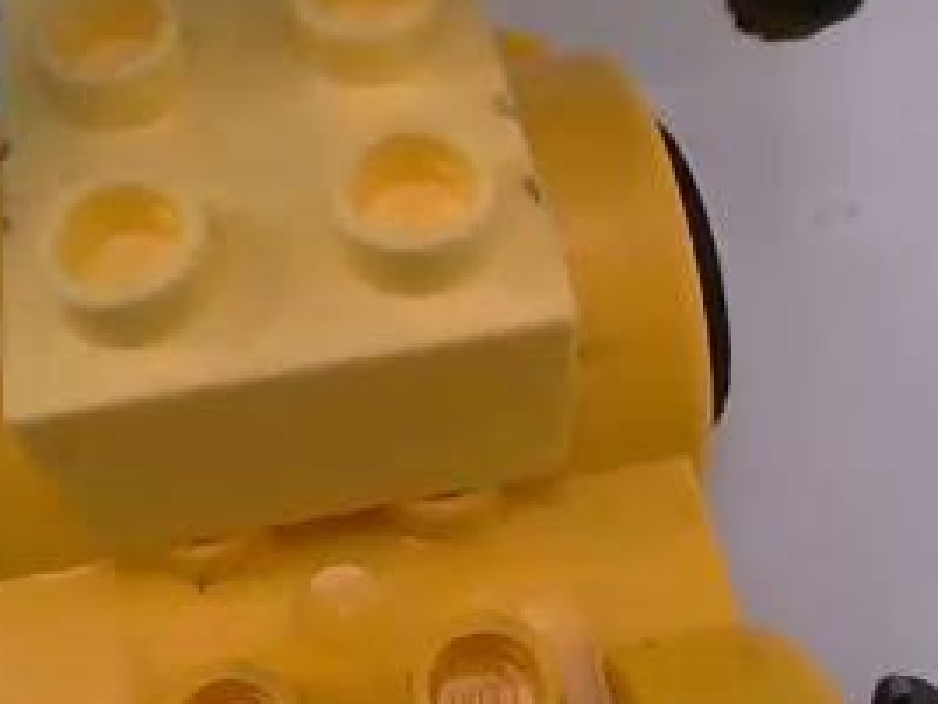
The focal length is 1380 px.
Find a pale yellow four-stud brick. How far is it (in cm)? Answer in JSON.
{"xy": [292, 418], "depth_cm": 8.0}
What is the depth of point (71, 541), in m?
0.092
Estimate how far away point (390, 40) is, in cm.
8.5
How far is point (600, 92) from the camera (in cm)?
10.0
